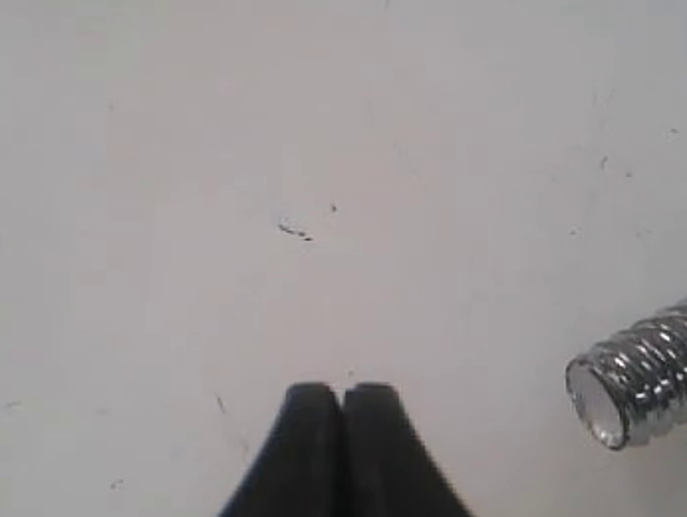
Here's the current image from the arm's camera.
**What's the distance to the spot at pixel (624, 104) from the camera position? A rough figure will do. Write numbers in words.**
thirty-five centimetres

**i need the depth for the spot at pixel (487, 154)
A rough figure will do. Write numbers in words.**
thirty-three centimetres

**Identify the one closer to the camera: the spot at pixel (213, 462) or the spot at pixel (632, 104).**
the spot at pixel (213, 462)

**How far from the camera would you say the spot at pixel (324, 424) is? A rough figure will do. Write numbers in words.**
ten centimetres

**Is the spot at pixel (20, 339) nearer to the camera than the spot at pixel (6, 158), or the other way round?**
the spot at pixel (20, 339)

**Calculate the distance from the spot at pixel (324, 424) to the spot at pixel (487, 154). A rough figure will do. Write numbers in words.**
twenty-four centimetres

